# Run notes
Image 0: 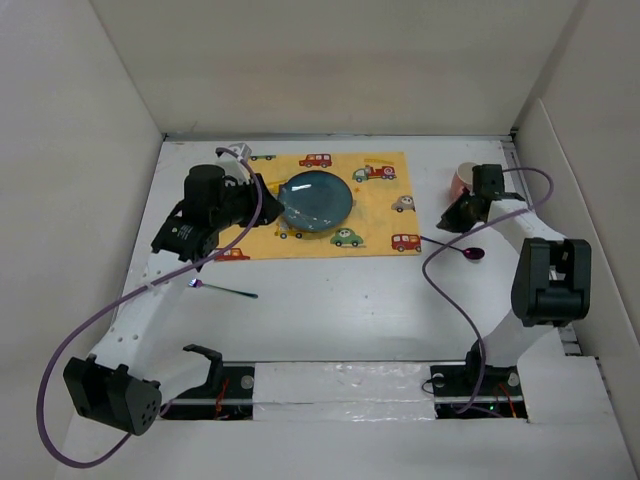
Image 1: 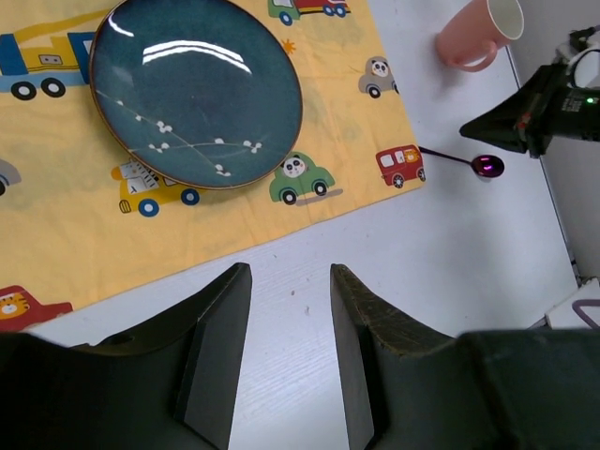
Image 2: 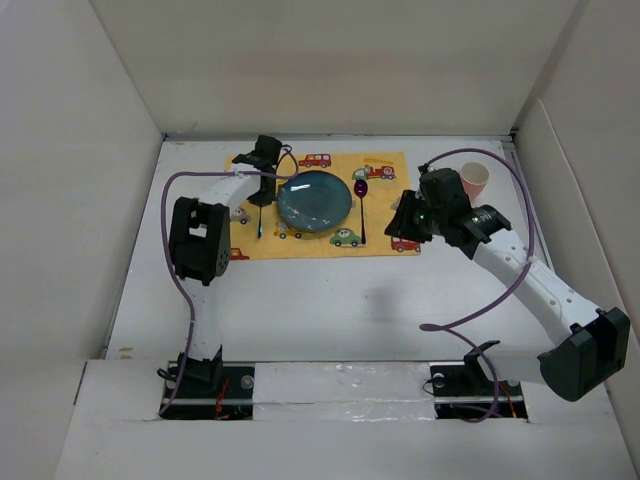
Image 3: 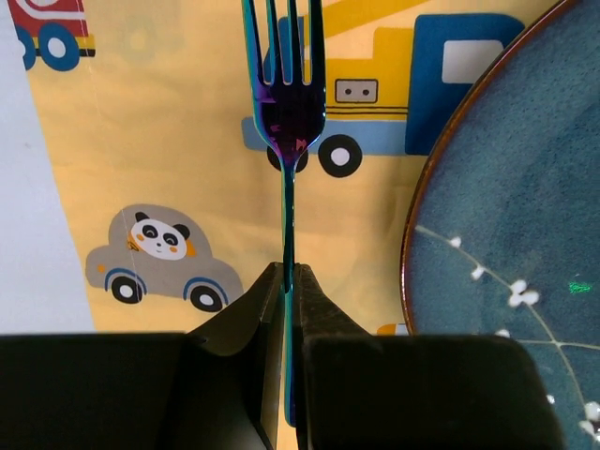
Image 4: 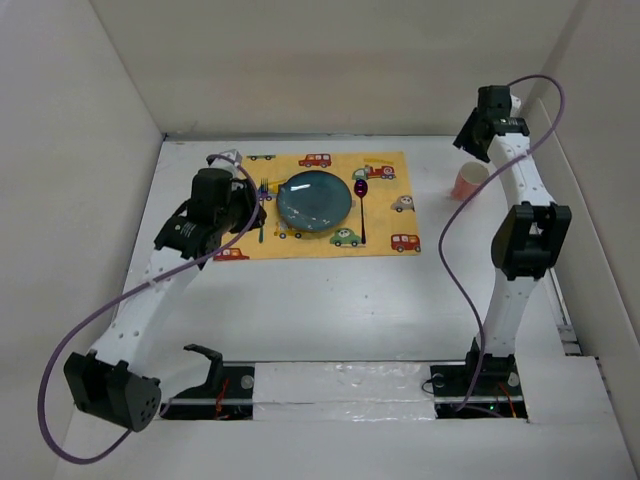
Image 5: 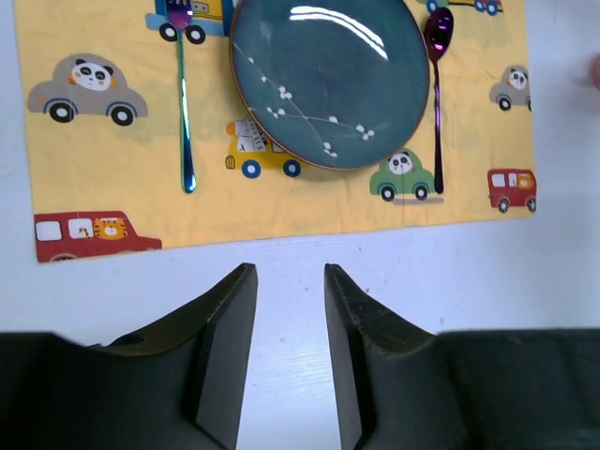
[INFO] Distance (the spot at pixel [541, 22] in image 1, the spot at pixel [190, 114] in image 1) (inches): 27
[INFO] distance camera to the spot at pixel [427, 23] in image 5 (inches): 16
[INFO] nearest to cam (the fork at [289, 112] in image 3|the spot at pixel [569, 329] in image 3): fork at [289, 112] in image 3
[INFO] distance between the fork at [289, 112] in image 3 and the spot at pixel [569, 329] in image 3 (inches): 6
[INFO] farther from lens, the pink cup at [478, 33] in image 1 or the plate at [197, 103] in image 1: pink cup
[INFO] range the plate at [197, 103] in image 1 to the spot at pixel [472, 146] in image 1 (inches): 17
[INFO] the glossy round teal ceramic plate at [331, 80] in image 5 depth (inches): 15
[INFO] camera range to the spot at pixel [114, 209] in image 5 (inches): 13
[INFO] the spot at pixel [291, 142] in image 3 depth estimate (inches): 5
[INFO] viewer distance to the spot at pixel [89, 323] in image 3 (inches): 9
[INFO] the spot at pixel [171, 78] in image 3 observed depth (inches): 6
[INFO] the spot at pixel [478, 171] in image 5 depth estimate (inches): 18
